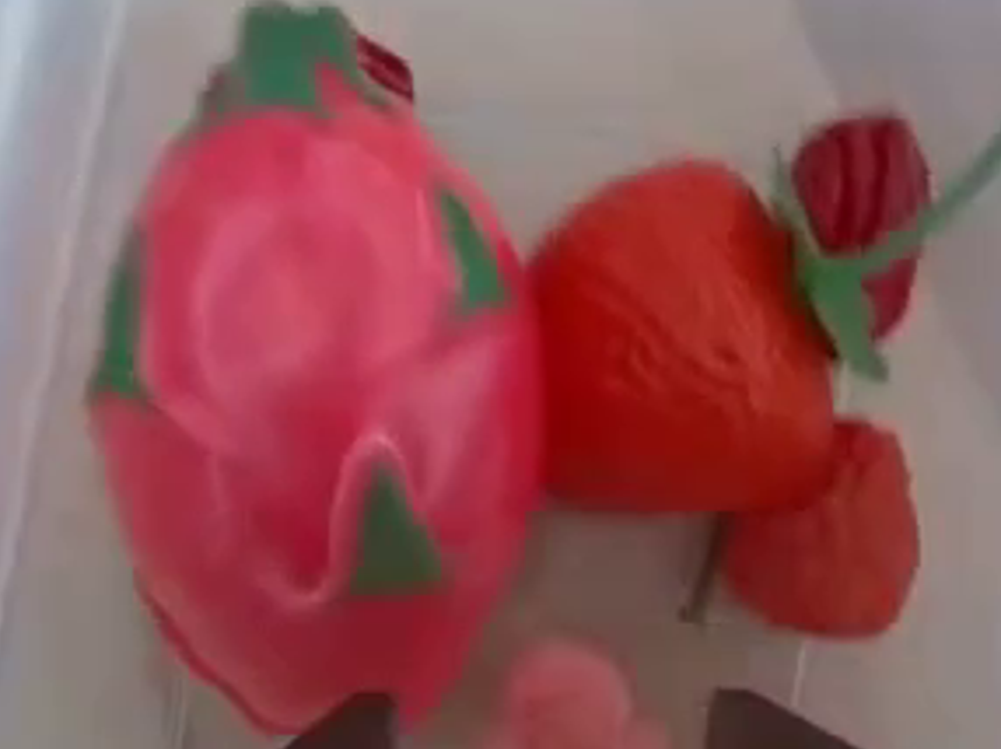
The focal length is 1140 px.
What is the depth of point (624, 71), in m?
0.153
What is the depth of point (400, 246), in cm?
10.4
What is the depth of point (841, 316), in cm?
11.9
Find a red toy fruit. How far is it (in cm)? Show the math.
Position in the image: (316, 365)
Edge pixels: (96, 365), (537, 365)
Size in pixels = 537 − 96 = 441 px
Real size ≈ 4.2 cm
Distance = focal length × real size ÷ size in pixels = 1140 × 4.2 ÷ 441 = 10.9 cm
